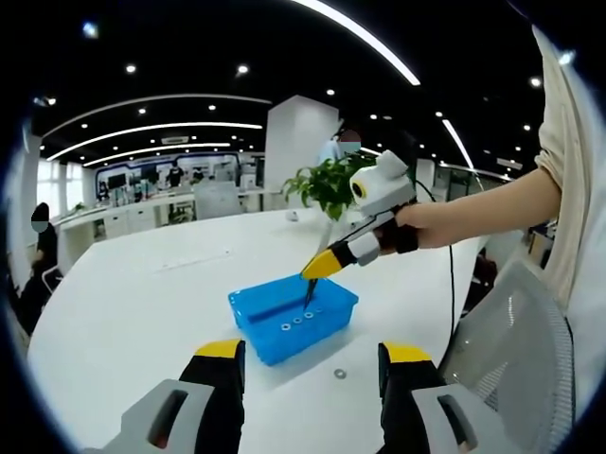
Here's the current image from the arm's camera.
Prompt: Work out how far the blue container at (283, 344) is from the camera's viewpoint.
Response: 0.219 metres.

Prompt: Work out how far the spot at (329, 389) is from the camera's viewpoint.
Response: 0.193 metres.

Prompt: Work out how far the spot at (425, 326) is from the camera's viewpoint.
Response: 0.296 metres.

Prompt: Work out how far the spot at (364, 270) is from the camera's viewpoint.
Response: 0.515 metres.

